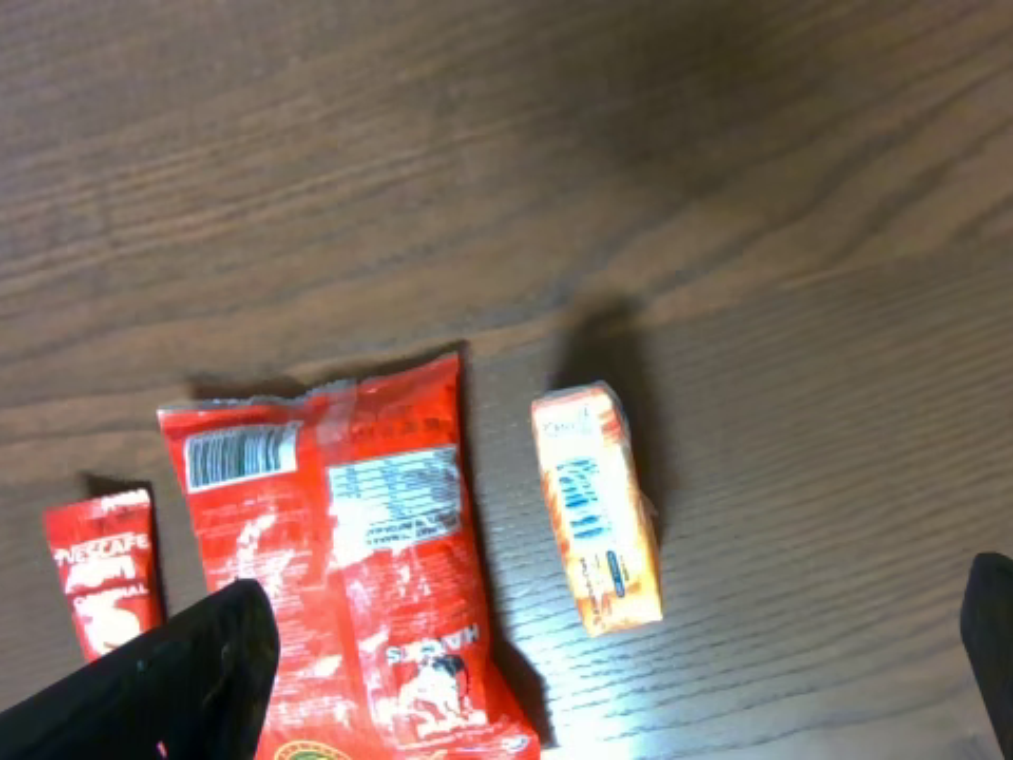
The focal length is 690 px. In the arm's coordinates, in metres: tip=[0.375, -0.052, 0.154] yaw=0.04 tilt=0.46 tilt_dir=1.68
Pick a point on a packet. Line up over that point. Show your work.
Packet: at (591, 492)
Where the gripper would land: (616, 503)
Offset right in the picture ~ -0.007 m
Offset up in the picture ~ 0.003 m
Picture right, in the arm's axes = (cos(yaw), sin(yaw)) = (cos(0.04), sin(0.04)) = (0.999, 0.040)
Picture up, in the arm's axes = (-sin(yaw), cos(yaw)) = (-0.040, 0.999)
Move = offset right * picture right + offset up * picture up = -0.007 * (0.999, 0.040) + 0.003 * (-0.040, 0.999) = (-0.007, 0.003) m
Target = tip + move = (0.375, -0.052) + (-0.007, 0.003) = (0.368, -0.049) m
Length of the move = sqrt((-0.007)**2 + 0.003**2) = 0.008 m
Already lined up (within 0.02 m)? 0.008 < 0.02, so yes
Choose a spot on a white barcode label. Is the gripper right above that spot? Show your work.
White barcode label: at (235, 454)
Where the gripper would land: (616, 503)
Offset right in the picture ~ -0.132 m
Offset up in the picture ~ 0.011 m
Picture right, in the arm's axes = (cos(yaw), sin(yaw)) = (cos(0.04), sin(0.04)) = (0.999, 0.040)
Picture up, in the arm's axes = (-sin(yaw), cos(yaw)) = (-0.040, 0.999)
Move = offset right * picture right + offset up * picture up = -0.132 * (0.999, 0.040) + 0.011 * (-0.040, 0.999) = (-0.132, 0.006) m
Target = tip + move = (0.375, -0.052) + (-0.132, 0.006) = (0.243, -0.046) m
Length of the move = sqrt((-0.132)**2 + 0.006**2) = 0.132 m
Lined up (within 0.02 m)? 0.132 >= 0.02, so no
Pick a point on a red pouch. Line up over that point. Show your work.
Red pouch: at (98, 530)
Where the gripper would land: (616, 503)
Offset right in the picture ~ -0.198 m
Offset up in the picture ~ -0.020 m
Picture right, in the arm's axes = (cos(yaw), sin(yaw)) = (cos(0.04), sin(0.04)) = (0.999, 0.040)
Picture up, in the arm's axes = (-sin(yaw), cos(yaw)) = (-0.040, 0.999)
Move = offset right * picture right + offset up * picture up = -0.198 * (0.999, 0.040) + (-0.020) * (-0.040, 0.999) = (-0.197, -0.028) m
Target = tip + move = (0.375, -0.052) + (-0.197, -0.028) = (0.178, -0.080) m
Length of the move = sqrt((-0.197)**2 + (-0.028)**2) = 0.199 m
Already lined up (within 0.02 m)? 0.199 >= 0.02, so no
